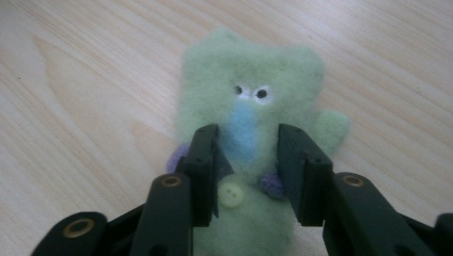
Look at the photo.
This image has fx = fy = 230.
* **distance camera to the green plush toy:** 126 millimeters
